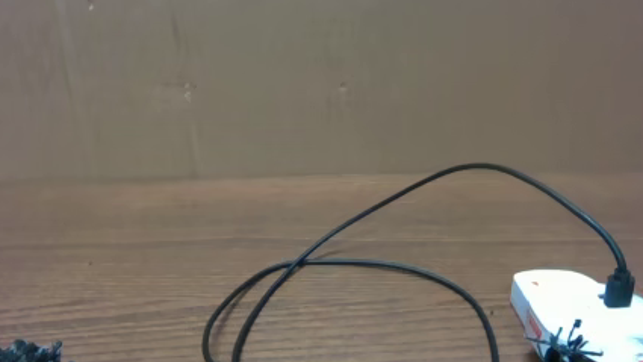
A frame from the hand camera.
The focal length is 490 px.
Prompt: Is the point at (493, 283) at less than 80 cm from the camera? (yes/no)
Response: Yes

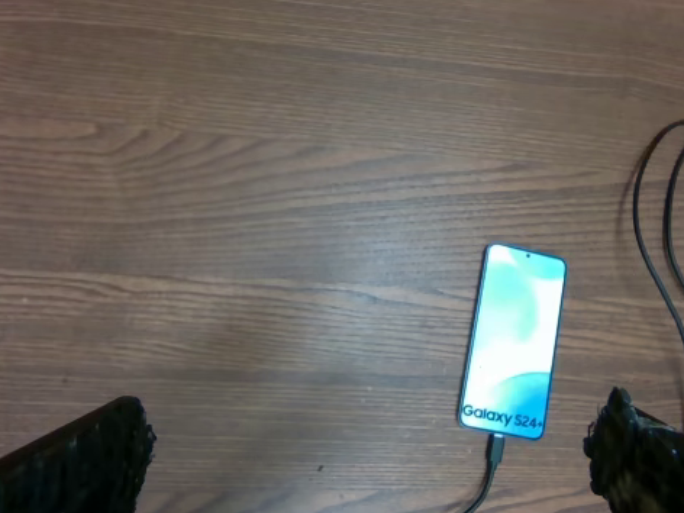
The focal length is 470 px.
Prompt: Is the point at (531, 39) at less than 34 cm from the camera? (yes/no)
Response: No

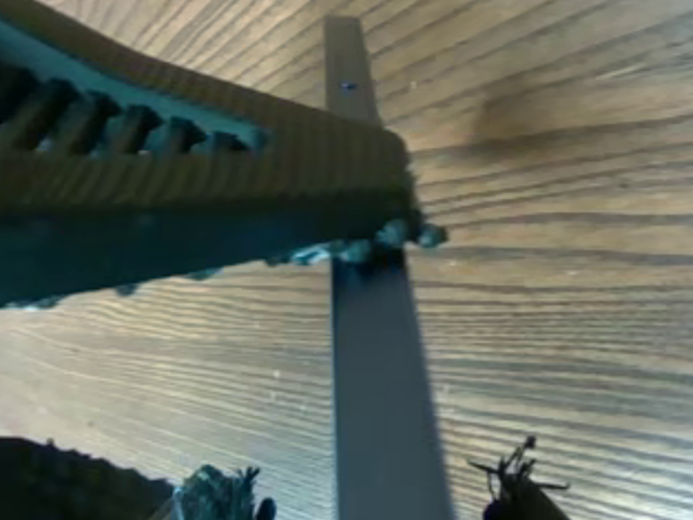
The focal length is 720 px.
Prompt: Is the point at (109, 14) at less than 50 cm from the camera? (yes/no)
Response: Yes

